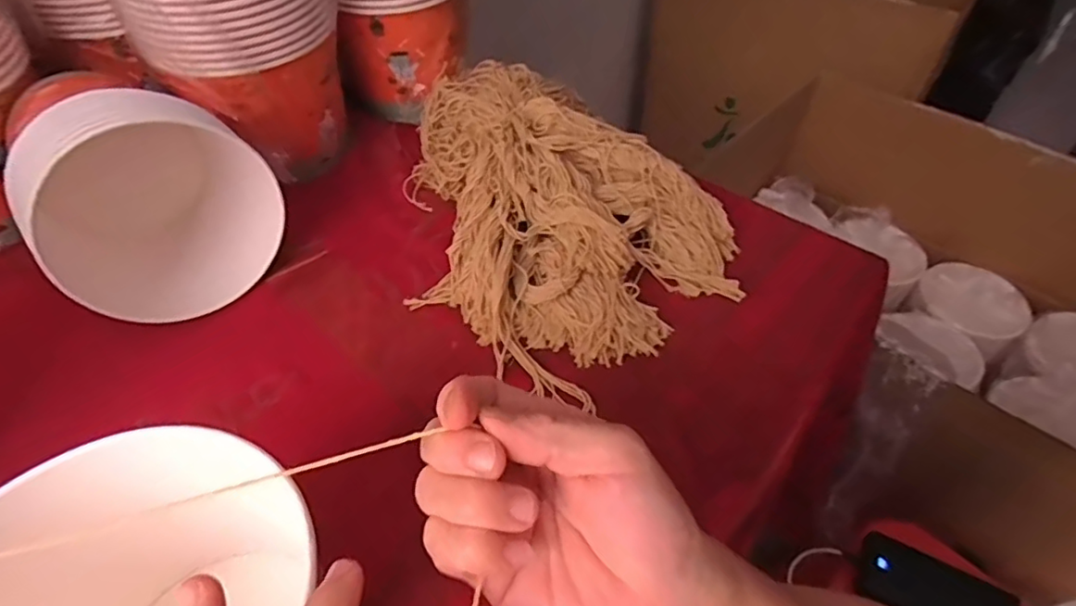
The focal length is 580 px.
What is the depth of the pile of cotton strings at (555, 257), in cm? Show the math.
Endpoints: (451, 75), (738, 300)
Actual size ≈ 33.0 cm
Size in pixels = √((738 - 451)² + (300 - 75)²) = 365 px
Depth = focal length · actual size / size in pixels = 580 · 33.0 / 365 = 52.4 cm
